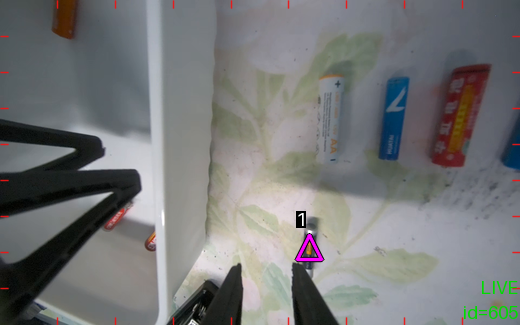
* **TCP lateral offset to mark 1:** 0.035 m to the right.
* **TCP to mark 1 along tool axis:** 0.035 m.
